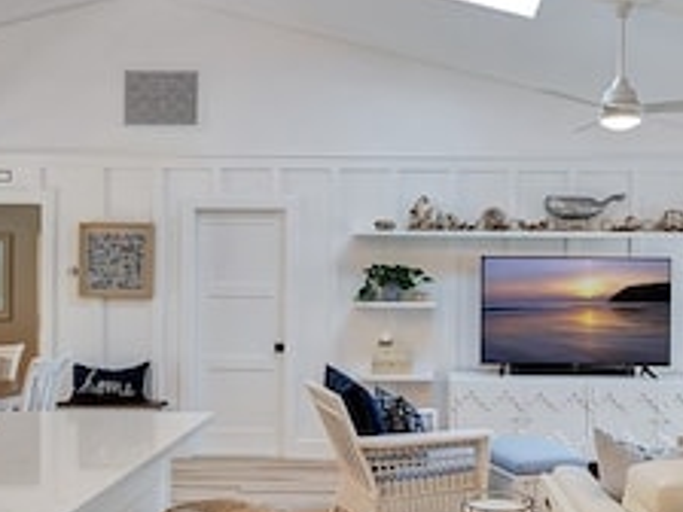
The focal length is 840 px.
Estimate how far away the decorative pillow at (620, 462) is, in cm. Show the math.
Edges: (617, 435), (617, 499)
Physical size ~ 24.3 cm
Size in the image = 499 - 435 = 64 px
Depth = focal length * physical size / size in the image = 840 * 24.3 / 64 = 318.9 cm
